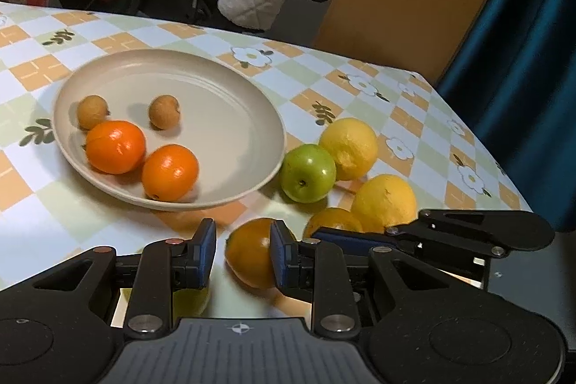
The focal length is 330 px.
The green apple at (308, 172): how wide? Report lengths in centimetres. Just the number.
4.4

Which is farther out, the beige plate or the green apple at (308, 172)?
beige plate

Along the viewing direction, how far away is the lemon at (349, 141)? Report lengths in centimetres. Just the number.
26.5

